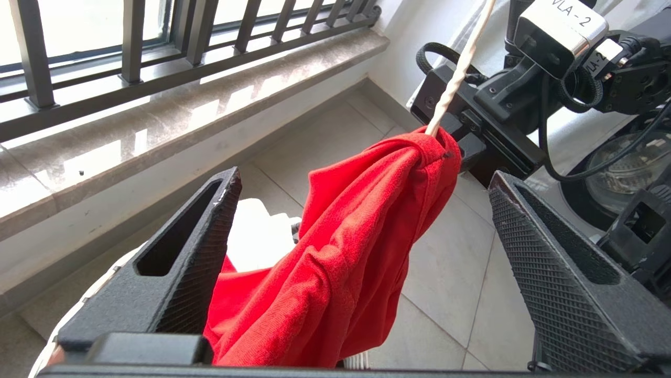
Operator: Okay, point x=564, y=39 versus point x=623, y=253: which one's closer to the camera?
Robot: Point x=564, y=39.
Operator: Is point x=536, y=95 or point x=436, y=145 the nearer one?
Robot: Point x=436, y=145.
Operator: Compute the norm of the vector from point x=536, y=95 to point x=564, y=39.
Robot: 4.9 cm.
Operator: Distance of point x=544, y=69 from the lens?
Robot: 22.2 cm.
